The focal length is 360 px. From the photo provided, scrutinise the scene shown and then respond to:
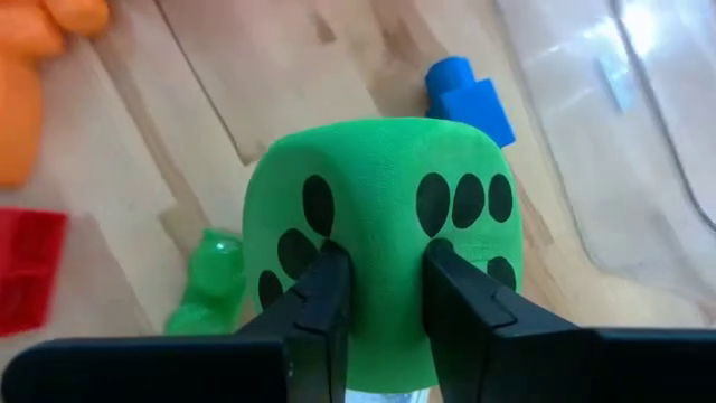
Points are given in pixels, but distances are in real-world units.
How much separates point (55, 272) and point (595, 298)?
0.317 metres

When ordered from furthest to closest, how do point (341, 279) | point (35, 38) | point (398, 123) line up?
point (35, 38) → point (398, 123) → point (341, 279)

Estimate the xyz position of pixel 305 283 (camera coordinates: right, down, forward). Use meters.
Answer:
(-0.011, 0.018, 0.078)

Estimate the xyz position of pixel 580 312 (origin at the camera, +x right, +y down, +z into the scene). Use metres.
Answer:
(0.138, 0.070, 0.224)

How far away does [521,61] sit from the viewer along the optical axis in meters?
0.237

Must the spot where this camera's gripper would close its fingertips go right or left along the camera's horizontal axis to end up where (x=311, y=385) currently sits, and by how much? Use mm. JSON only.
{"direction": "left", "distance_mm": 16}

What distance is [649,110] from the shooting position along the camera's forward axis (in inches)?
9.54

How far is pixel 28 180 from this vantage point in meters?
0.203

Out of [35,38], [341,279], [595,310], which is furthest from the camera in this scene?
[595,310]

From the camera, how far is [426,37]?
9.15 inches

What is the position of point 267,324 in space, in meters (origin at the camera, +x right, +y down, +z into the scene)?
(-0.015, 0.021, 0.061)

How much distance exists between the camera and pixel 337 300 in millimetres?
70

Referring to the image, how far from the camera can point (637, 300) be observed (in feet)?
0.750

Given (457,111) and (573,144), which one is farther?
(573,144)

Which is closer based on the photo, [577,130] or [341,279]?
[341,279]

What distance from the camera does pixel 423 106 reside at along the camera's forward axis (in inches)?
8.97

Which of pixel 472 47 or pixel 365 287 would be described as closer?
pixel 365 287

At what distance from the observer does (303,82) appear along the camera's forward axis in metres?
0.222

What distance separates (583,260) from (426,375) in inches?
7.02

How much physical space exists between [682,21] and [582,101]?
97 millimetres

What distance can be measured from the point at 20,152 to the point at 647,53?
0.390 meters

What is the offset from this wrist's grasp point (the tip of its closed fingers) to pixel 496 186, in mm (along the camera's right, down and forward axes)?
(37, -23, 14)

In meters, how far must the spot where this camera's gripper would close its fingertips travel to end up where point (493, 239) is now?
0.038

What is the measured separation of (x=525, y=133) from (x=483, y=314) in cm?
19.7

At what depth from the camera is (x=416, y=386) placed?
0.330 ft

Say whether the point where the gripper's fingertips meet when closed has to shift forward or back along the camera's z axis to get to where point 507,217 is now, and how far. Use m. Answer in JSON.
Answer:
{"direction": "forward", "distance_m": 0.018}
